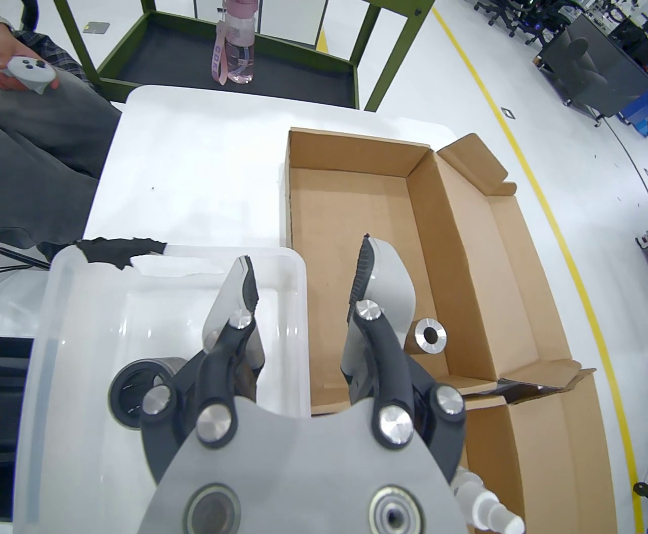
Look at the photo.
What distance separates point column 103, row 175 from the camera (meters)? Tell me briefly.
Around 0.307m.

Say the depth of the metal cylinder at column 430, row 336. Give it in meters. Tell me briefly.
Roughly 0.270m.

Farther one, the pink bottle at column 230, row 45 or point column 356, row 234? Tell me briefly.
My answer is the pink bottle at column 230, row 45.

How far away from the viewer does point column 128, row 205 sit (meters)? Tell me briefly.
Around 0.302m.

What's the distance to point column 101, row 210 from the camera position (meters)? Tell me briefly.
0.292m from the camera.

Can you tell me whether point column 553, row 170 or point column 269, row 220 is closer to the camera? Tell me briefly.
That's point column 269, row 220.

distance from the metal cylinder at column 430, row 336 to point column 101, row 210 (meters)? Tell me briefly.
~0.425m

